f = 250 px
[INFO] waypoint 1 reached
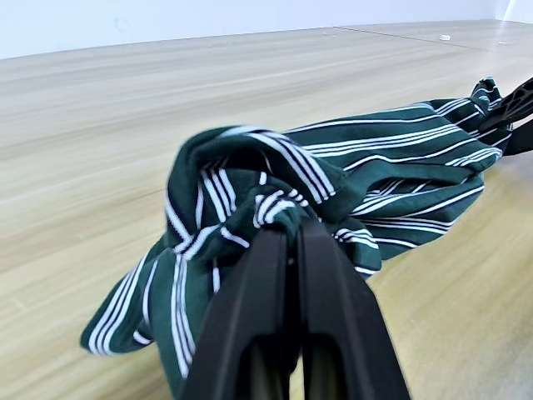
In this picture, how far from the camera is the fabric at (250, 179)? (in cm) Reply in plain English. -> The camera is separated from the fabric at (250, 179) by 9.6 cm.
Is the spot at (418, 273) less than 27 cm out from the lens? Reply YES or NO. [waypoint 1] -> YES.
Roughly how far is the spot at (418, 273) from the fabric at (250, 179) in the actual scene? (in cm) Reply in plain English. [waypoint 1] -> Going straight from the spot at (418, 273) to the fabric at (250, 179) covers 13.2 cm.
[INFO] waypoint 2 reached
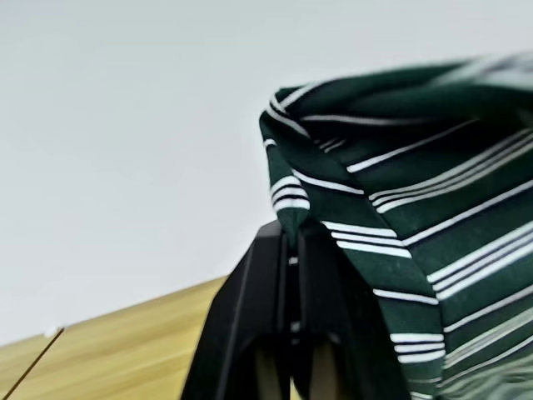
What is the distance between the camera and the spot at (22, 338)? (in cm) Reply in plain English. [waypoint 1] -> The estimated depth of the spot at (22, 338) from the camera is 13.1 cm.
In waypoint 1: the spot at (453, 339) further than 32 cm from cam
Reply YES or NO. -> NO.
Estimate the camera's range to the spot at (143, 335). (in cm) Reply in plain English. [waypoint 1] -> Along the camera's viewing axis, the spot at (143, 335) is 11.5 cm out.
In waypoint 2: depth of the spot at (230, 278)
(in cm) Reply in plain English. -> From where the picture was taken, the spot at (230, 278) is about 6.4 cm away.
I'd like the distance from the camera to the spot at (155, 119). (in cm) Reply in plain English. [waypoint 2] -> The range from the camera to the spot at (155, 119) is 47.1 cm.
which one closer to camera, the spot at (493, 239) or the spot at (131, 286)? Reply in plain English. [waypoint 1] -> Between the spot at (493, 239) and the spot at (131, 286), the lens is nearest to the spot at (131, 286).
